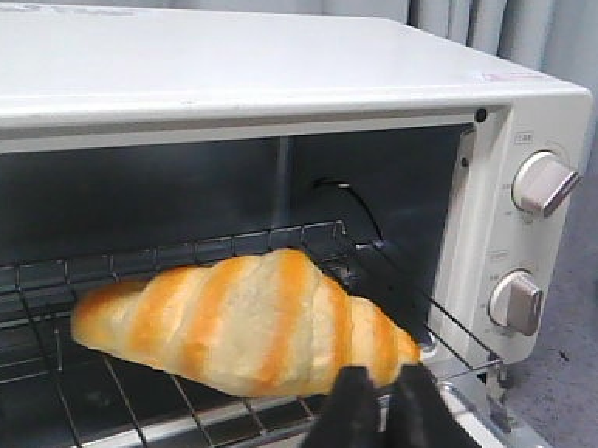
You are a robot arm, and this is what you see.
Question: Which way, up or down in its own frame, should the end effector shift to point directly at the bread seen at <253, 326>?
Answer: down

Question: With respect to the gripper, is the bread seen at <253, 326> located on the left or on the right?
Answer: left

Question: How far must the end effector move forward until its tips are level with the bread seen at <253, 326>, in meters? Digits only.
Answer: 0.188

